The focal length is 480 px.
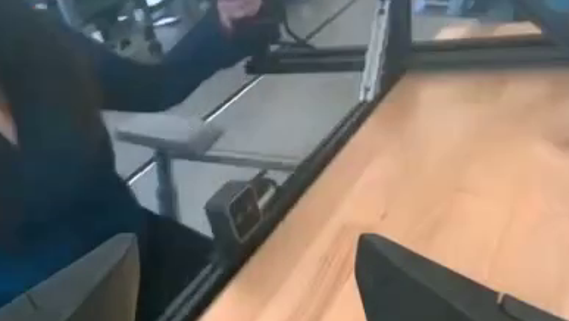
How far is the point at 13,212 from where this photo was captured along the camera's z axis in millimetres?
468

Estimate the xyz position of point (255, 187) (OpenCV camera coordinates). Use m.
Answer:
(-0.030, 0.027, 0.463)

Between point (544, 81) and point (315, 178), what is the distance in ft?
1.00

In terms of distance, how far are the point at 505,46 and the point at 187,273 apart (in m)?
0.53

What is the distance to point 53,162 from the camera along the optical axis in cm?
49.5

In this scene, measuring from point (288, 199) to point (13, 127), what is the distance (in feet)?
1.00

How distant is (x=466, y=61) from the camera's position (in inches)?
27.78

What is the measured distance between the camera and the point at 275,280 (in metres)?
0.40

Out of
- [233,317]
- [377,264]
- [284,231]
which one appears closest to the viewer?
[377,264]

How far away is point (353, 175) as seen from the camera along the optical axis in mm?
524

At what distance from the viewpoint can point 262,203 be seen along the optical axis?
476 mm

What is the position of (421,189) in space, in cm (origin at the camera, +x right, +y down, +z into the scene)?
(12.7, 2.8, 47.7)

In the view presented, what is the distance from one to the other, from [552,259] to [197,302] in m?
0.27

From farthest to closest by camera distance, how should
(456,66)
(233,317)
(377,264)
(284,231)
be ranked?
(456,66) → (284,231) → (233,317) → (377,264)

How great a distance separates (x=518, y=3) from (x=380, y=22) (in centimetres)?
16.5

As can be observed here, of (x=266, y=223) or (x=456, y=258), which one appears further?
(x=266, y=223)

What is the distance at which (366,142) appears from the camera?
0.58 metres

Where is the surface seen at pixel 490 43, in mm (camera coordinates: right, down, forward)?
(276, -158, 704)

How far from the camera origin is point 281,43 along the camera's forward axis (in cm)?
86.4

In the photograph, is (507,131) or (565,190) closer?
(565,190)

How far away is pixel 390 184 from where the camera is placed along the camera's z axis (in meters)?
0.49

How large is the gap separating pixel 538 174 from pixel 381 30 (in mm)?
320

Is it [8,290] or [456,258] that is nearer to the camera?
[456,258]
